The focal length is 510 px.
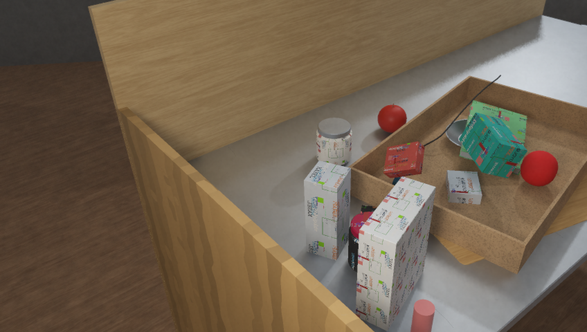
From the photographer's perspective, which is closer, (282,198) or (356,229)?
(356,229)

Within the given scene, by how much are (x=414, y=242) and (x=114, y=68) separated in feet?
2.369

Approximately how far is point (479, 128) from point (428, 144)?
0.197m

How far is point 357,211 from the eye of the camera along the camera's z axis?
3.748 feet

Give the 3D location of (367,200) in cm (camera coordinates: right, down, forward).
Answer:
(16.8, 7.8, 115.8)

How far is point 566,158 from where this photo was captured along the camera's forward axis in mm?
1270

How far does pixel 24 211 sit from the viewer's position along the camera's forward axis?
2576mm

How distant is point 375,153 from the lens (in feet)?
3.994

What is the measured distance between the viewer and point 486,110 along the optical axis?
52.84 inches

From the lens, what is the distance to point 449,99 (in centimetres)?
144.7

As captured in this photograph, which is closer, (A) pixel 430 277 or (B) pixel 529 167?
(A) pixel 430 277

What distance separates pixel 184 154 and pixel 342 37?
56.9cm

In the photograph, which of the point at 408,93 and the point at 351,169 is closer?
the point at 351,169

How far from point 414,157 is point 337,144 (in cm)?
19.6

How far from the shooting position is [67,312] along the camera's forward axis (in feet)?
6.680

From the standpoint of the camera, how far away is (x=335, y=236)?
3.227ft

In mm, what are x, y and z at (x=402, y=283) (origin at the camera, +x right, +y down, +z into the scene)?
(185, 201, 870)
